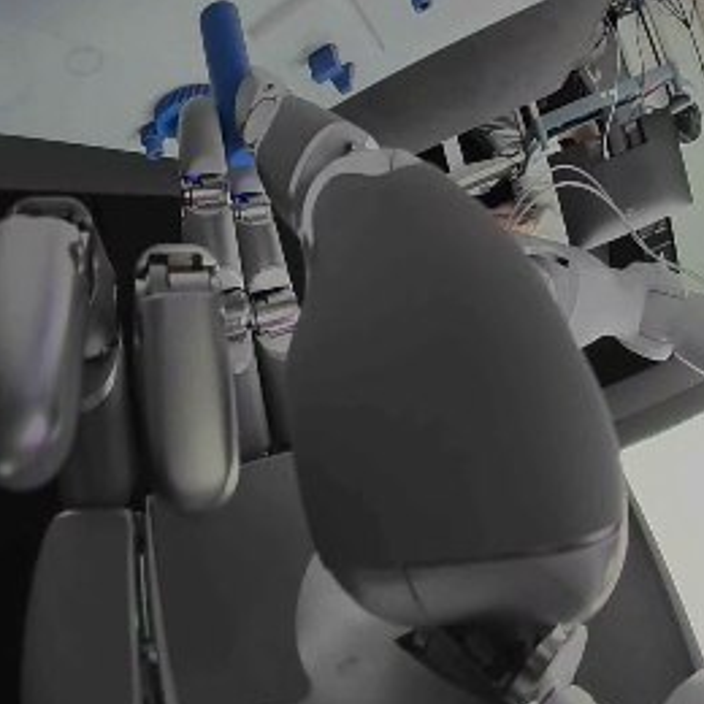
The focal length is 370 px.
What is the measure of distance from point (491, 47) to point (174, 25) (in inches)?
13.53

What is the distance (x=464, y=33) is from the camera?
0.904 ft

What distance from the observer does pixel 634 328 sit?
410mm

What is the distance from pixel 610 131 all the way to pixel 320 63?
4.663ft

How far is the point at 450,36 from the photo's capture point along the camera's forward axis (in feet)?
0.902

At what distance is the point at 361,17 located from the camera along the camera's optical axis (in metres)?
0.208

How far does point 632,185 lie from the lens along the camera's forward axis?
1.128 meters

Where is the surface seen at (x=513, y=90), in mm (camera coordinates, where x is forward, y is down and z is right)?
(495, -325, 272)

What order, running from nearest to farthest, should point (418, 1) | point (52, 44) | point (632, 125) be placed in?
1. point (52, 44)
2. point (418, 1)
3. point (632, 125)

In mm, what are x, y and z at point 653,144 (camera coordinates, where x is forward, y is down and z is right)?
(1062, -563, 1217)

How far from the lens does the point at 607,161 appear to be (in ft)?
3.715

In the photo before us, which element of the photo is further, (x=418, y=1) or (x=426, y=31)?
(x=426, y=31)

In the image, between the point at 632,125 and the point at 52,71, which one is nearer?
the point at 52,71

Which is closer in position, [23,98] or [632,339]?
[23,98]

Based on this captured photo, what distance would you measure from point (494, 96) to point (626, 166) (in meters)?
1.073

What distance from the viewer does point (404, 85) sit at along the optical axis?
0.361 metres

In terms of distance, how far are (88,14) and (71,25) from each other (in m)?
0.011

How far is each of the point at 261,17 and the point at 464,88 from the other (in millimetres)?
352

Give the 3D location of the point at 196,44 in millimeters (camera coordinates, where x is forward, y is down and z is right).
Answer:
(178, -149, -98)

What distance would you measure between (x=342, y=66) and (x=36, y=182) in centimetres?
30.3

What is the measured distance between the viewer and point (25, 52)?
0.386 ft

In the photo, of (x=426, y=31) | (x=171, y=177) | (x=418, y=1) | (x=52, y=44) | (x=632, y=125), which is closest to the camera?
(x=52, y=44)

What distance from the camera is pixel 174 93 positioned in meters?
0.215
